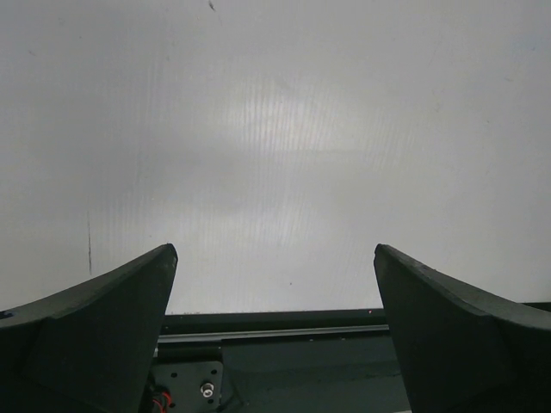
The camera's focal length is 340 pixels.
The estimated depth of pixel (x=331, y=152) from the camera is 31.2cm.
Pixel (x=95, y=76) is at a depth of 24.4cm.
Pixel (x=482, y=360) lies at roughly 7.0cm from the camera.
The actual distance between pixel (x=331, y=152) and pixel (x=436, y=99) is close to 11.8cm.
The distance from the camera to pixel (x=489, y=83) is 33.3cm.
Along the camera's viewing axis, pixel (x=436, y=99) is 32.3cm out.
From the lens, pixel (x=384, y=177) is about 33.6cm away.
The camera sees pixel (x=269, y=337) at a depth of 36.5cm.
